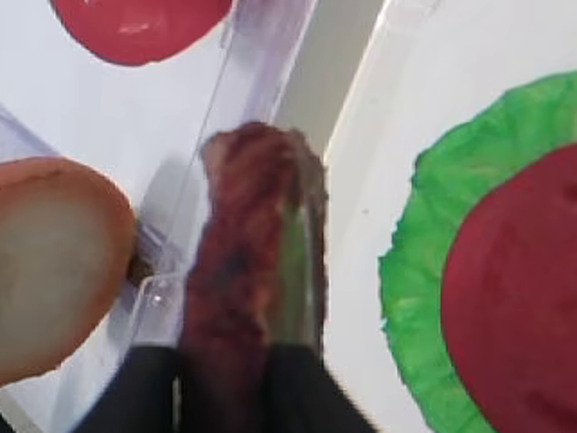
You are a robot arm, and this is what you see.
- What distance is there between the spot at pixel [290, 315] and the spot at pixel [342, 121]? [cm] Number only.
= 18.0
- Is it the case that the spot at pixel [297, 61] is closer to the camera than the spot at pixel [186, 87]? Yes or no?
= yes
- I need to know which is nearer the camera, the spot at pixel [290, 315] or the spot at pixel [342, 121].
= spot at pixel [290, 315]
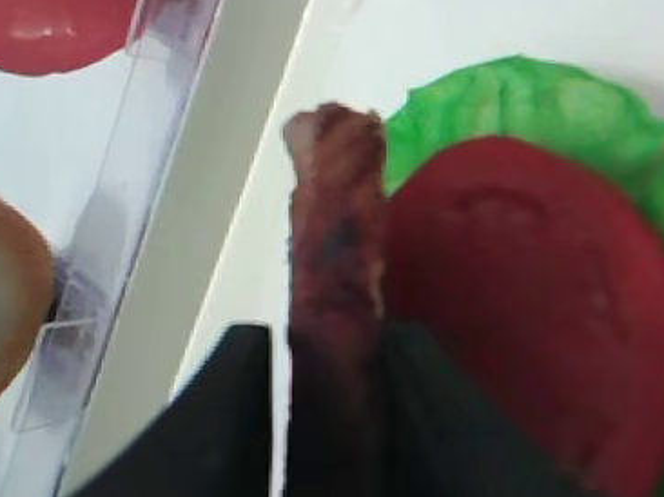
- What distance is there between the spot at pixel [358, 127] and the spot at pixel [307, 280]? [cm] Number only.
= 2.4
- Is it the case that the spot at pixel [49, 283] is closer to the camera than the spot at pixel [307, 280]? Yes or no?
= no
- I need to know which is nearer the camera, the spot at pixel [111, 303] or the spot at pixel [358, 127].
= spot at pixel [358, 127]
